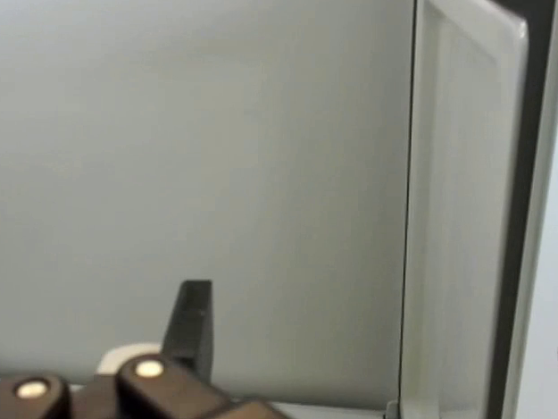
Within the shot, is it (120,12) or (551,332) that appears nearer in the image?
(551,332)

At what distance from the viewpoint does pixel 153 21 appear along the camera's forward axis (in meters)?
0.477

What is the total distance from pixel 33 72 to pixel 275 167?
19.8 centimetres

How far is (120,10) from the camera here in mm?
474

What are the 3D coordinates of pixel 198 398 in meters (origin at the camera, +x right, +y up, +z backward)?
(-0.013, -0.030, -0.102)

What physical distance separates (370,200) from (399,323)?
0.123m

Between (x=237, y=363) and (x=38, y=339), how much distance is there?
0.189 m

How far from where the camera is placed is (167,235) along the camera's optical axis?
55.3 cm

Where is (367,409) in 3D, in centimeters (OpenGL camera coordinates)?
(8.3, -18.9, -61.2)

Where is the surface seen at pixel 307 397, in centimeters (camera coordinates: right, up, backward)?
(2.7, -17.9, -61.8)

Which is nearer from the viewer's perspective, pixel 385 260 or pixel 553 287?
pixel 553 287

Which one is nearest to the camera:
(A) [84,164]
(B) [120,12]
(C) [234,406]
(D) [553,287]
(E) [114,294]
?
(C) [234,406]

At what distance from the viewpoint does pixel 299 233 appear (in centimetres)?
54.4

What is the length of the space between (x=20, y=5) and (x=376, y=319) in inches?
14.94

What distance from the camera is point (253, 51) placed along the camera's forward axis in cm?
48.1

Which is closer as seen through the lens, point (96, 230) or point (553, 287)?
point (553, 287)

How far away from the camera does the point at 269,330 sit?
1.927ft

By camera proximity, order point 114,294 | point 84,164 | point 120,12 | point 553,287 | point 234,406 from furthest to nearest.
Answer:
point 114,294 → point 84,164 → point 120,12 → point 553,287 → point 234,406

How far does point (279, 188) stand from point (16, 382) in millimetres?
427

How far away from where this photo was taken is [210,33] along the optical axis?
477 mm

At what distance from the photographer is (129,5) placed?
1.551ft

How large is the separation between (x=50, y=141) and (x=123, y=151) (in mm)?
59

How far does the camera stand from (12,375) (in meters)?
0.629
